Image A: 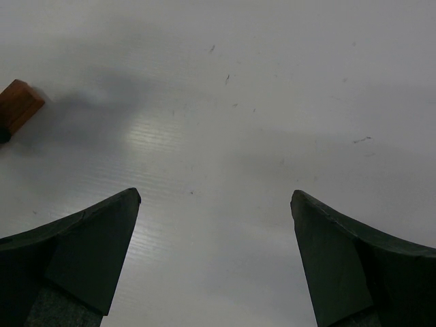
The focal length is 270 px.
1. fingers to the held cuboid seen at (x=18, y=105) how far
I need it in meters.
0.245 m
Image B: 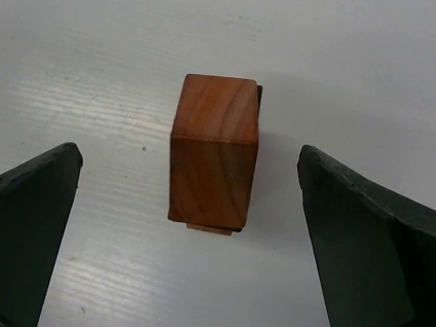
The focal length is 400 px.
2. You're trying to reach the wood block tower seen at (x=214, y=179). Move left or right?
right
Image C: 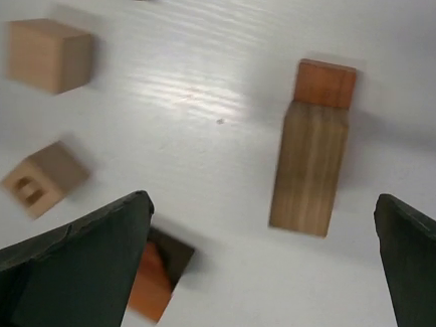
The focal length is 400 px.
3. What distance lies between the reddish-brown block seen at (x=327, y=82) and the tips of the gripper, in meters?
0.078 m
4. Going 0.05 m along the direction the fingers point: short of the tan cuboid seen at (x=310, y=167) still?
nope
